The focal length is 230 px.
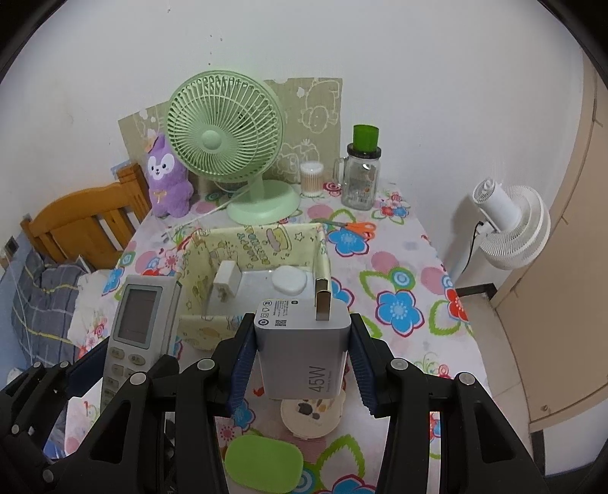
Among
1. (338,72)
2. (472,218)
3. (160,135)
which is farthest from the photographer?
(472,218)

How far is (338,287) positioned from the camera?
1.211 feet

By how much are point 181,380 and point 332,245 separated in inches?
15.36

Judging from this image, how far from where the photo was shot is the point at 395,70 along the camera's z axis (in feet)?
1.25

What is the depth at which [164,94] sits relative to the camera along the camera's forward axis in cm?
38.7

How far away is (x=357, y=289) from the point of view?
365 mm

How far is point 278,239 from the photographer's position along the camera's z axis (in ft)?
1.11

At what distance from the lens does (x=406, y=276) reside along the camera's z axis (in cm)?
37.7

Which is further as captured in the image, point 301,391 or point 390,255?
point 390,255

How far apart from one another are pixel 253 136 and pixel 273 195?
21.7cm

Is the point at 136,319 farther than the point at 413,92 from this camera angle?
No

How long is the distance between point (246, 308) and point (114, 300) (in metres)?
0.30

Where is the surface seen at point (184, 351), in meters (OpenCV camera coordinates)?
(-0.174, 0.135, 0.296)

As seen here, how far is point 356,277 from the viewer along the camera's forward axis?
38.1cm

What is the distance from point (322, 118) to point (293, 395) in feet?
1.83

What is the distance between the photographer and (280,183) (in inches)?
22.10

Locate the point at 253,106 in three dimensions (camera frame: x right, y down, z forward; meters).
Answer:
(-0.070, -0.220, 0.278)
